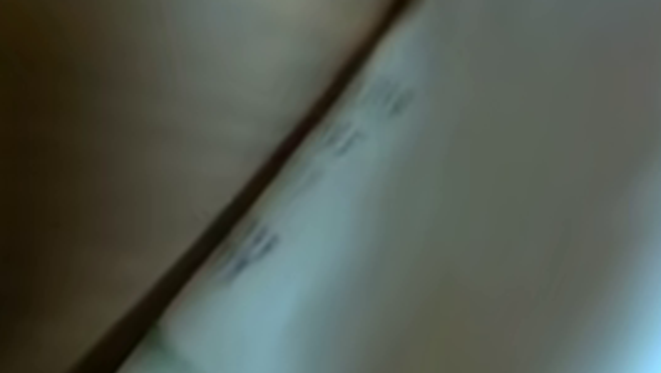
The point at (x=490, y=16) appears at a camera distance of ten centimetres.
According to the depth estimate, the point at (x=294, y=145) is ten centimetres from the camera.
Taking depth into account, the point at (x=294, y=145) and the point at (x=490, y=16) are three centimetres apart.
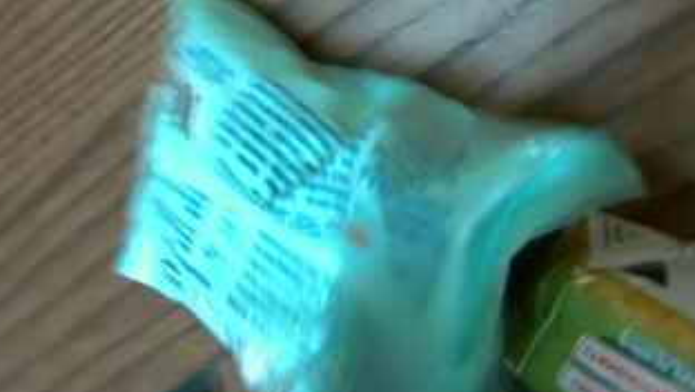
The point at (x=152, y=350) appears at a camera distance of twenty-one centimetres.
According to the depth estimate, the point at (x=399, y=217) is thirteen centimetres from the camera.
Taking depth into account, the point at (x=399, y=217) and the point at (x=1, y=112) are thirteen centimetres apart.
